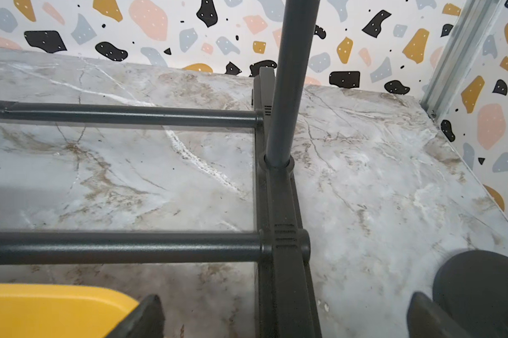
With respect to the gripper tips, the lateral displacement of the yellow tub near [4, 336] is 5 in to the left.
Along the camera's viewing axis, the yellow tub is 5 in out.
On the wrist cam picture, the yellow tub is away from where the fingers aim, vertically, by 2 in down.
